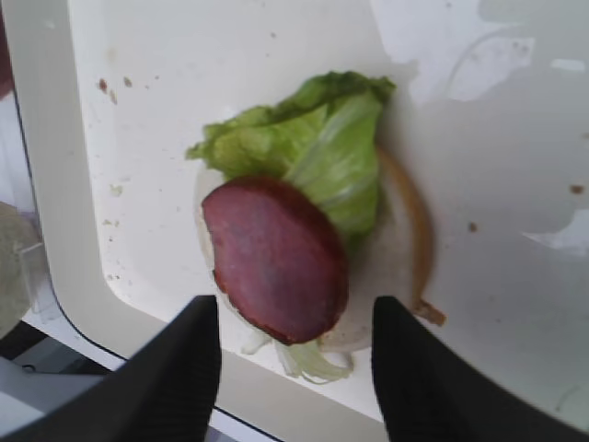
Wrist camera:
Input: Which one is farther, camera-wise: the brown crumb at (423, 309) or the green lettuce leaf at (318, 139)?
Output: The brown crumb sits farther back.
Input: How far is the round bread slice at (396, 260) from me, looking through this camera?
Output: It's 145 millimeters away.
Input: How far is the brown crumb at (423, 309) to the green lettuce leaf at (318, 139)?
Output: 79 millimeters
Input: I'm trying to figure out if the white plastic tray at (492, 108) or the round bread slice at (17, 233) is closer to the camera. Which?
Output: The white plastic tray, by the look of it.
